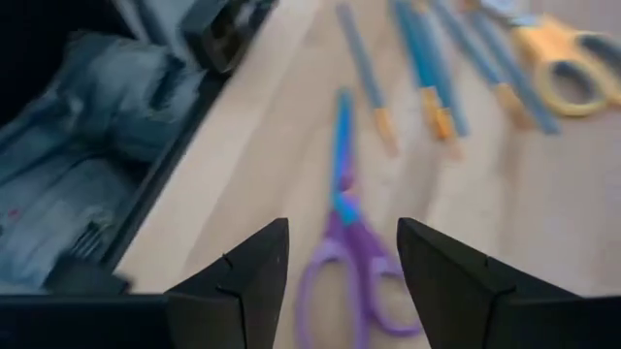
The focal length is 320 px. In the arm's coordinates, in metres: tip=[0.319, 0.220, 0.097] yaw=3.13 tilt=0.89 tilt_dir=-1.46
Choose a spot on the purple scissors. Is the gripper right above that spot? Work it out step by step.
Purple scissors: at (354, 262)
Where the gripper would land: (352, 282)
Offset right in the image ~ 0.002 m
Offset up in the image ~ 0.011 m
Image right, in the arm's axes = (cos(yaw), sin(yaw)) = (cos(3.13), sin(3.13)) = (-1.000, 0.012)
Image up, in the arm's axes = (-sin(yaw), cos(yaw)) = (-0.012, -1.000)
Move = offset right * image right + offset up * image up = 0.002 * (-1.000, 0.012) + 0.011 * (-0.012, -1.000) = (-0.002, -0.011) m
New position = tip + move = (0.319, 0.220) + (-0.002, -0.011) = (0.317, 0.209) m
Length of the move = sqrt((-0.002)**2 + (-0.011)**2) = 0.011 m
Lined up (within 0.02 m)? 0.011 < 0.02, so yes
